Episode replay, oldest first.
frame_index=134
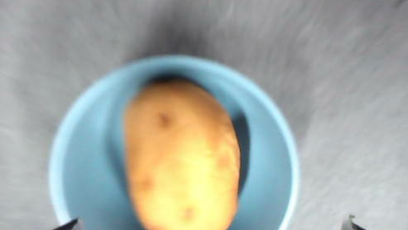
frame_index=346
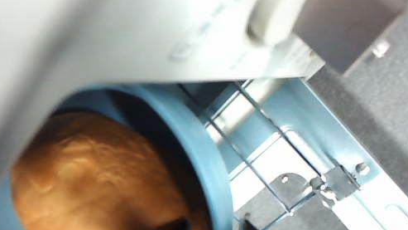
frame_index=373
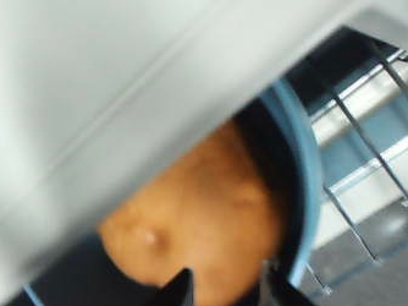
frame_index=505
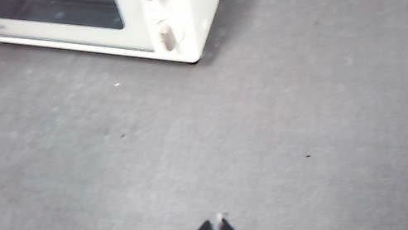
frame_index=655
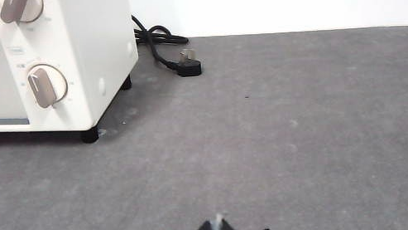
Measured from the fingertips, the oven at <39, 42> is 27.6 centimetres away.
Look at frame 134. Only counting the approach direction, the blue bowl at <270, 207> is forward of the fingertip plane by 6.8 centimetres.
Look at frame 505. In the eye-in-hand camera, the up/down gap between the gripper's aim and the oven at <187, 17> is 6.6 centimetres up.
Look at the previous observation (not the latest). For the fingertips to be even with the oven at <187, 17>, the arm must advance 37.9 centimetres.
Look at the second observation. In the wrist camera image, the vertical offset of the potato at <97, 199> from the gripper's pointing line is 1.8 centimetres up.
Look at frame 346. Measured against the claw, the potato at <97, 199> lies left.
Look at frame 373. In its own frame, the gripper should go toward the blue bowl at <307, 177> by 2.2 centimetres to the right and 1.5 centimetres up.
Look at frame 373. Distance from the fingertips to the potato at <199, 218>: 3.8 centimetres.
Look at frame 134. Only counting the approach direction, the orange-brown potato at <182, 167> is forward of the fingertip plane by 5.1 centimetres.
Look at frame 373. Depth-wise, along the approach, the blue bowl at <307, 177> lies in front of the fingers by 3.2 centimetres.
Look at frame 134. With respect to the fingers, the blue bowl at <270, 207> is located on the right.
